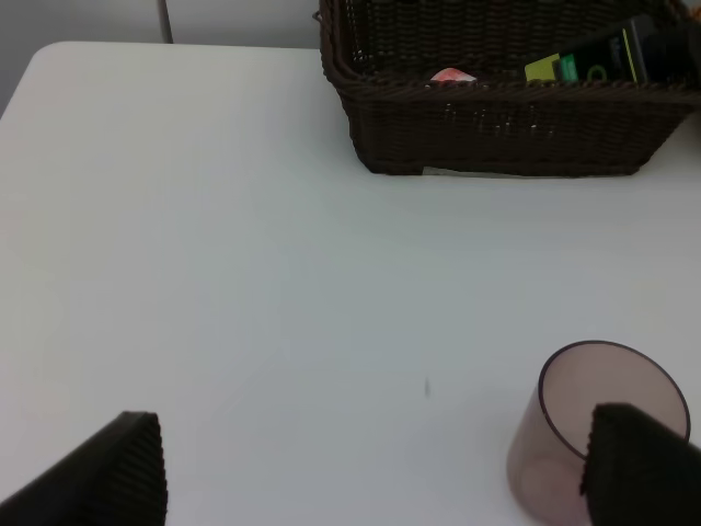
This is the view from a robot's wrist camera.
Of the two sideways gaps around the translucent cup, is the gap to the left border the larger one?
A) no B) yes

B

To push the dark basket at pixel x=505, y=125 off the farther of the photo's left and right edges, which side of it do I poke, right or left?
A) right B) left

A

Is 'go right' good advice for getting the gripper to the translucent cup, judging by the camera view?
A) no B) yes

B

